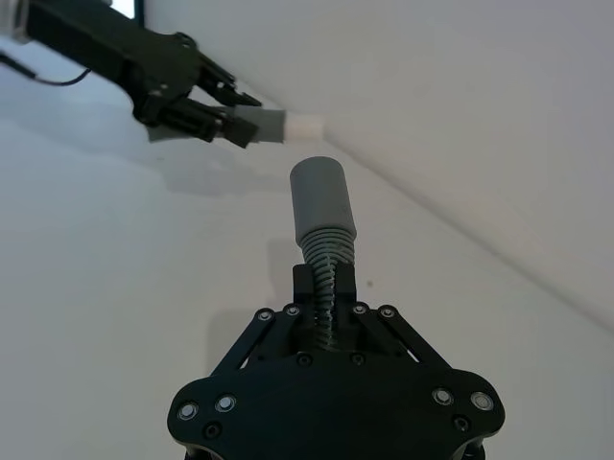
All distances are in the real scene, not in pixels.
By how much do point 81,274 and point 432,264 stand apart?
0.313 metres

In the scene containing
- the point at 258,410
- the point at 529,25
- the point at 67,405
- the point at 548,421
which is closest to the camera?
the point at 258,410

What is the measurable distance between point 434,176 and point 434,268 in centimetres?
16.3

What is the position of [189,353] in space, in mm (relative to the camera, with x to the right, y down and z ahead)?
(-83, 86, 262)

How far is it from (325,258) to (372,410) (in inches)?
3.16

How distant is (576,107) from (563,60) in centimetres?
4.6

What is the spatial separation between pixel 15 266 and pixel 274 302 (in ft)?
0.664

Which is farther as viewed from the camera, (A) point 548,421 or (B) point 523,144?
(B) point 523,144

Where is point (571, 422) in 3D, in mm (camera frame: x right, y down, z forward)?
(203, 149, 289)

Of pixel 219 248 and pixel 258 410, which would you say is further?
pixel 219 248

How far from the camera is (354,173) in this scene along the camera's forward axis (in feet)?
1.542

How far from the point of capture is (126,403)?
0.231 m

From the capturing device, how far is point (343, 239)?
17.6cm

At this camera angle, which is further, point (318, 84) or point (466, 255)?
point (318, 84)

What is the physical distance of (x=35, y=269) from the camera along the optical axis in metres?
0.289

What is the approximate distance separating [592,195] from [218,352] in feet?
1.279

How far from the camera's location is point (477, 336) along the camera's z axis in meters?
0.327

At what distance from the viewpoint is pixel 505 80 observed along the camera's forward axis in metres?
0.394

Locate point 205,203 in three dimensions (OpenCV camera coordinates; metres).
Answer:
(-0.101, -0.026, 0.370)

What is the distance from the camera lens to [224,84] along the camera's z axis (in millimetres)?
268

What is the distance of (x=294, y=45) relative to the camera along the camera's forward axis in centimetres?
56.1

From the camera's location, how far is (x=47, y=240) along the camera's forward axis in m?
0.310

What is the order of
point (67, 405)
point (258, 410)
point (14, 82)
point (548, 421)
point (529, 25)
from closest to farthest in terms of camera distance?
point (258, 410), point (67, 405), point (548, 421), point (529, 25), point (14, 82)
